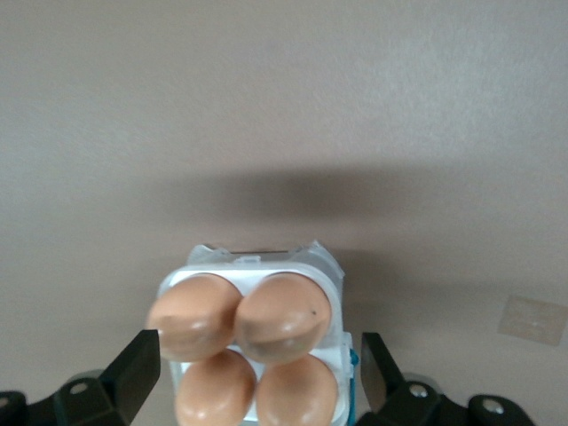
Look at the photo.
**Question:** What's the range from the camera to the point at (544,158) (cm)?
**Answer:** 16.5 centimeters, roughly.

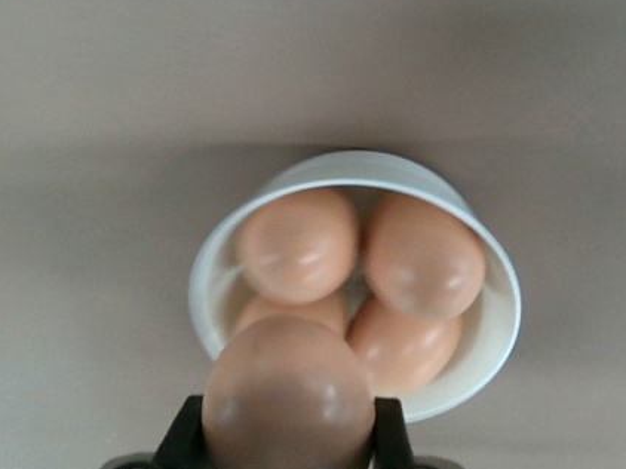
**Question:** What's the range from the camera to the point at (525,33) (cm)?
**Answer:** 19.4 centimeters, roughly.

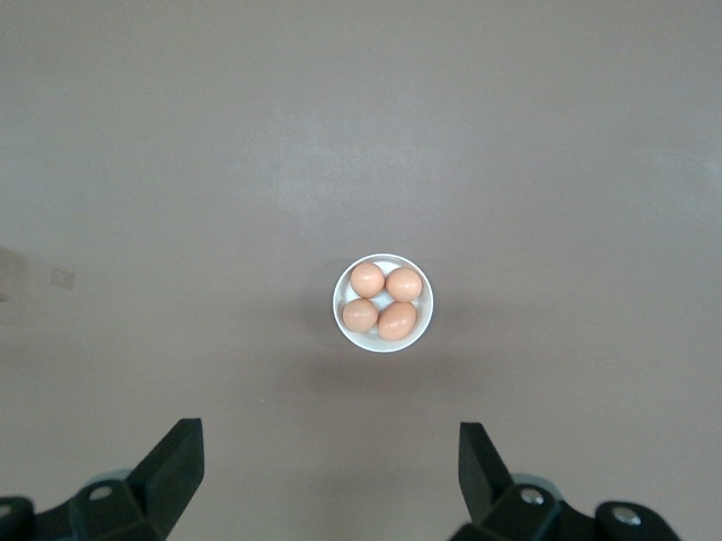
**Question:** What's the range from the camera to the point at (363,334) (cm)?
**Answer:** 53.6 centimeters, roughly.

